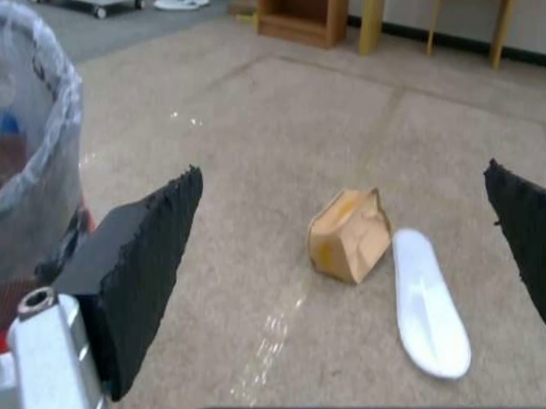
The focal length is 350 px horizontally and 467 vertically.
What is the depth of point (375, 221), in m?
0.669
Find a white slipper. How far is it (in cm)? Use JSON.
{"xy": [435, 341], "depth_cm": 53.2}
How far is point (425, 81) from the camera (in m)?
1.463
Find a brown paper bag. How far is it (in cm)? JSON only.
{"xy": [349, 235], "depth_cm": 61.7}
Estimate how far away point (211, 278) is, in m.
0.607
